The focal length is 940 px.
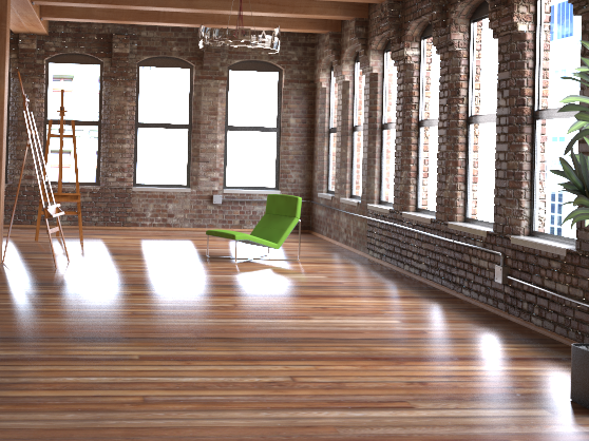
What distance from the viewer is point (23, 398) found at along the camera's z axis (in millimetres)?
4904

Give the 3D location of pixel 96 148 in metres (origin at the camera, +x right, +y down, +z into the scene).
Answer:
(-3.23, -1.18, 15.07)

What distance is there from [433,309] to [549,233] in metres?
1.25

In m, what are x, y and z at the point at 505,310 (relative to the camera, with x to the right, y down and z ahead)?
(1.76, 0.75, 8.08)

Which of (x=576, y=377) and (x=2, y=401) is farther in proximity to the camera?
(x=576, y=377)

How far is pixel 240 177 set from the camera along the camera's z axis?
15.6m

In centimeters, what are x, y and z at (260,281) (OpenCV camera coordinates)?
(-35, 62, 965)

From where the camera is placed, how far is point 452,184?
30.9 feet

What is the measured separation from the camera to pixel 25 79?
14601 mm

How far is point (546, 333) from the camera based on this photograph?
23.9 feet

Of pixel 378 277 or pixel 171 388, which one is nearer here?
pixel 171 388

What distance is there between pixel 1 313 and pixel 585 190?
4.48m

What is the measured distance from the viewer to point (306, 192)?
15648mm

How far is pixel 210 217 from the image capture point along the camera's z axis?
15368mm

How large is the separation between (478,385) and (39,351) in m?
2.73

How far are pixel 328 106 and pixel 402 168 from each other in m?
4.43

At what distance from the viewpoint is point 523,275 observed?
25.4 ft

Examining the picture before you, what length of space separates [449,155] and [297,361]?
4.02 meters

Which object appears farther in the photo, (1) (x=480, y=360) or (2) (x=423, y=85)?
(2) (x=423, y=85)

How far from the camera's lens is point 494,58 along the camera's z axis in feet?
28.8

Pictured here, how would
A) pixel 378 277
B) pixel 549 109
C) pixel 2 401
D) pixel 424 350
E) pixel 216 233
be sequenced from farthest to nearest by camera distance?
pixel 216 233
pixel 378 277
pixel 549 109
pixel 424 350
pixel 2 401

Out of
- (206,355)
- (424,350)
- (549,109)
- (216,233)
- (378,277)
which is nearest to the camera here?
(206,355)

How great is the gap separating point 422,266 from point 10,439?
6.48 metres
